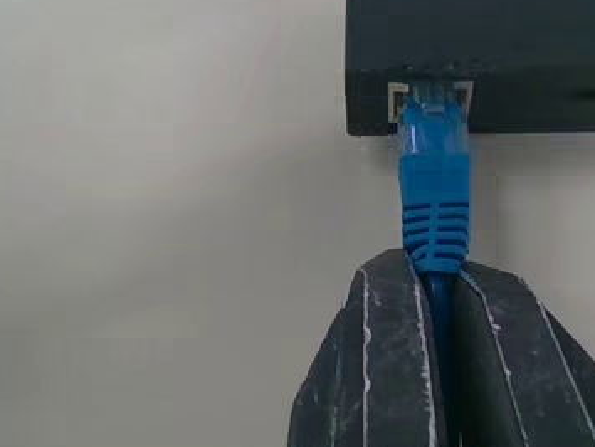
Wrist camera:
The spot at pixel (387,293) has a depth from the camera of 3 in.
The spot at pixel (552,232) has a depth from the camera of 4 in.
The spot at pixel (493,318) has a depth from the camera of 3 in.
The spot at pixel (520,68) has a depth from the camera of 4 in.
